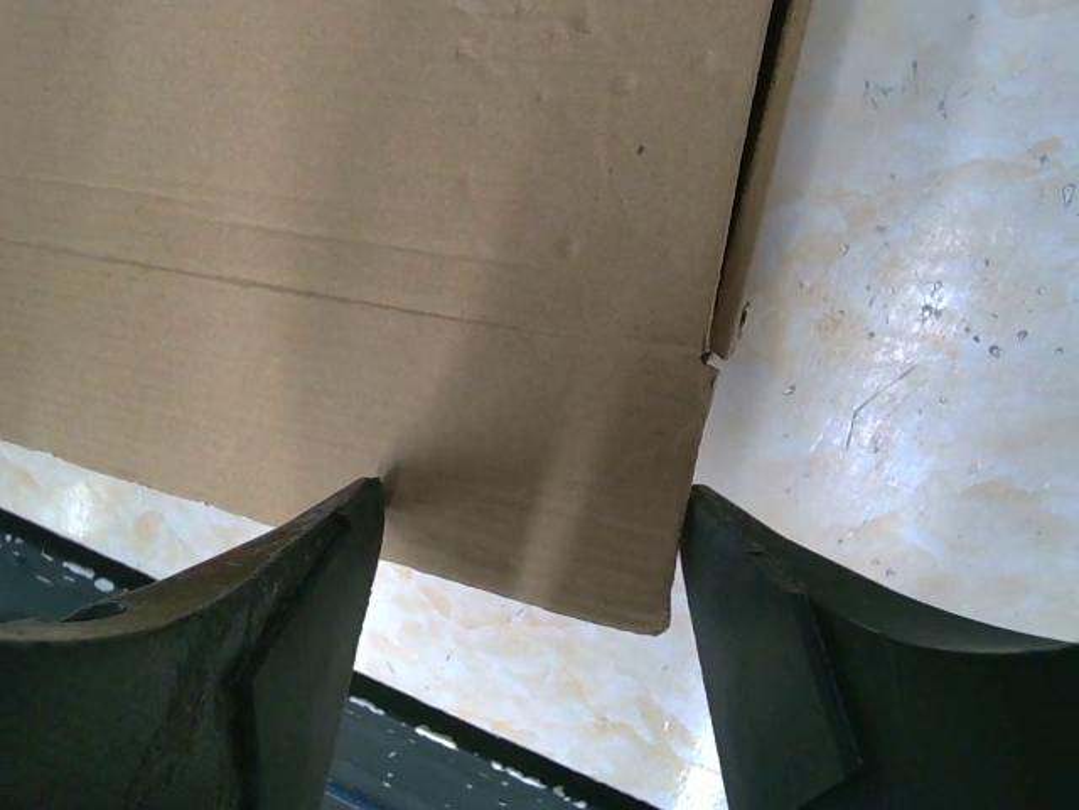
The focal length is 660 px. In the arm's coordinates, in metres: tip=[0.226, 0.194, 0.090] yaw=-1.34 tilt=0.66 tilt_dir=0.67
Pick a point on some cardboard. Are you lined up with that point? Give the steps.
Cardboard: at (331, 243)
Where the gripper would land, going straight down: (522, 499)
Offset right in the image: about -0.045 m
Offset up in the image: about 0.055 m
Image right, in the arm's axes = (cos(yaw), sin(yaw)) = (cos(-1.34), sin(-1.34)) = (0.229, -0.973)
Image up, in the arm's axes = (-sin(yaw), cos(yaw)) = (0.973, 0.229)
Move = offset right * image right + offset up * image up = -0.045 * (0.229, -0.973) + 0.055 * (0.973, 0.229) = (0.043, 0.056) m
Target = tip + move = (0.226, 0.194) + (0.043, 0.056) = (0.269, 0.250) m
Distance to move = sqrt(0.043^2 + 0.056^2) = 0.071 m
Lined up (within 0.02 m)? 0.071 >= 0.02, so no
